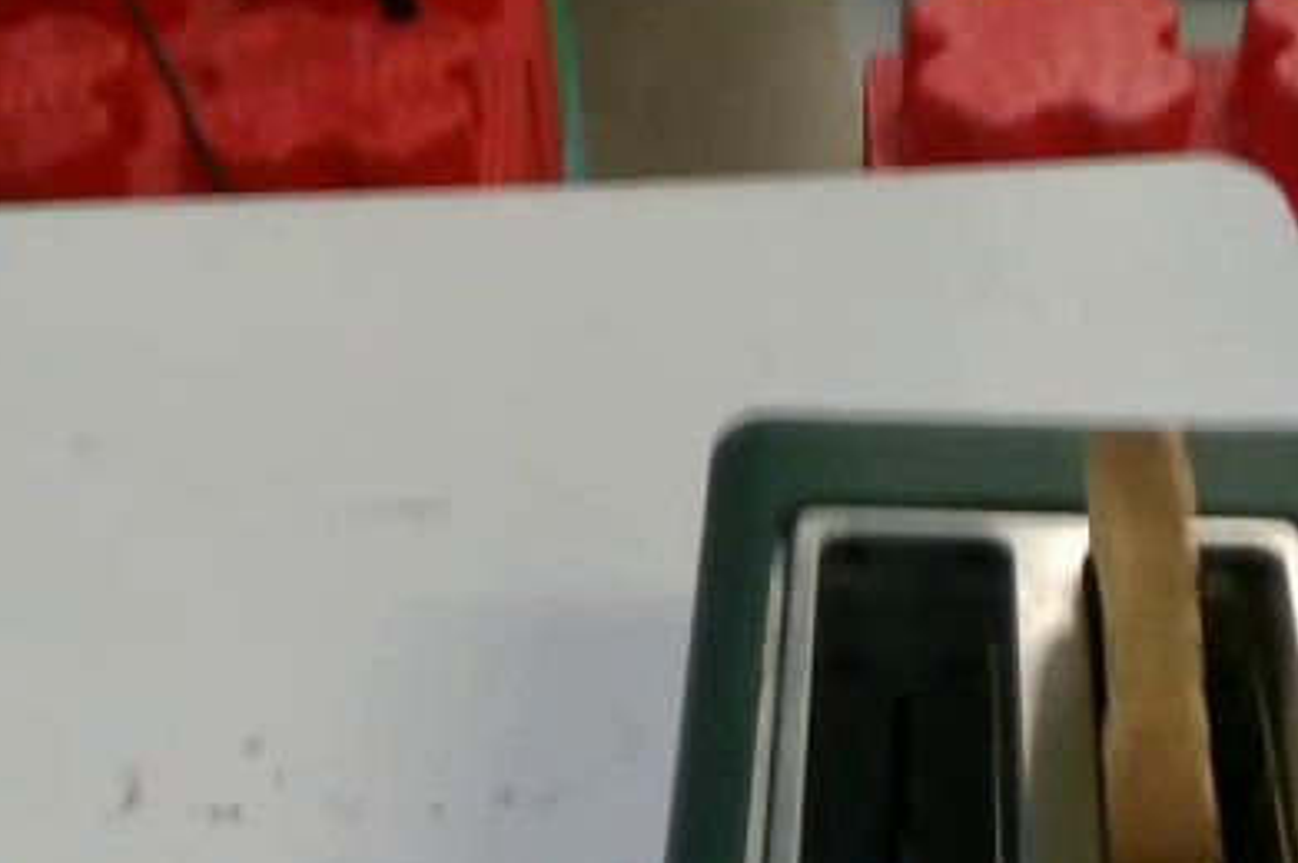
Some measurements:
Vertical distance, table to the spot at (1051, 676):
0.17 metres.
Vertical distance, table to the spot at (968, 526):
0.17 metres.
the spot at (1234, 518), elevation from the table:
0.17 metres.
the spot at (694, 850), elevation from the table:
0.17 metres.
